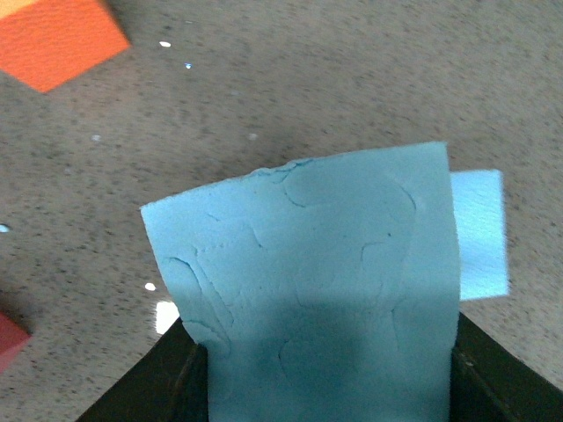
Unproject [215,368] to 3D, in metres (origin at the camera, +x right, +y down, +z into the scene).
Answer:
(-0.013, 0.031, 0.070)

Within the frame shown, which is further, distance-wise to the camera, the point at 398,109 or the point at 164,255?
the point at 398,109

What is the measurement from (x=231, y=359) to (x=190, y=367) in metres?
0.012

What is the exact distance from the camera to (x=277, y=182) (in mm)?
70

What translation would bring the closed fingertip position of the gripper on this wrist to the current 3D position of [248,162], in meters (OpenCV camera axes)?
(-0.030, -0.051, 0.113)

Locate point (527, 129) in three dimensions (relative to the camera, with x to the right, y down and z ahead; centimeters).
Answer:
(16.5, -5.8, 23.3)

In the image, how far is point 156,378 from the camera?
0.202 ft

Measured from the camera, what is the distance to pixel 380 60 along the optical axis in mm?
225

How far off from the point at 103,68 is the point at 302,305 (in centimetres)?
20.6

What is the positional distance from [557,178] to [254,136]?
0.204 meters

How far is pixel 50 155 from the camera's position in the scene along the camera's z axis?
203mm

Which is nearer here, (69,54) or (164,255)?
(164,255)

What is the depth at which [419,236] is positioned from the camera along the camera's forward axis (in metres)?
0.068

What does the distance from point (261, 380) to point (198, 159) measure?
16.1 cm

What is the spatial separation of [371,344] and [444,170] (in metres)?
0.037

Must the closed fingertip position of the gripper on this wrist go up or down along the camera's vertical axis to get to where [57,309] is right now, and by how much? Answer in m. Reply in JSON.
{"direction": "down", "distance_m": 0.035}

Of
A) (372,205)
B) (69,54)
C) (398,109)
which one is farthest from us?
(398,109)

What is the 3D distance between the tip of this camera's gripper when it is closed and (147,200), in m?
0.140

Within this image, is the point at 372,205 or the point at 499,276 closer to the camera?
the point at 372,205

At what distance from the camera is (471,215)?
0.224 m

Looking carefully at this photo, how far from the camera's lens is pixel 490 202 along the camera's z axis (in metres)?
0.226

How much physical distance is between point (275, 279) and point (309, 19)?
0.675 feet

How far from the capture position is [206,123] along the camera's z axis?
21.3 cm

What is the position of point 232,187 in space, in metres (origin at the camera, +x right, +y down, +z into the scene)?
(-0.010, -0.006, 0.071)

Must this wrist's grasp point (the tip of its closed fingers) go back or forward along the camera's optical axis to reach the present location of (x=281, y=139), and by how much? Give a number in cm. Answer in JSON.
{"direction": "forward", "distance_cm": 11.6}

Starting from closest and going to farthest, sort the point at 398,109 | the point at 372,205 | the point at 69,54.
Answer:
the point at 372,205, the point at 69,54, the point at 398,109

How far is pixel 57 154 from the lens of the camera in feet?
0.667
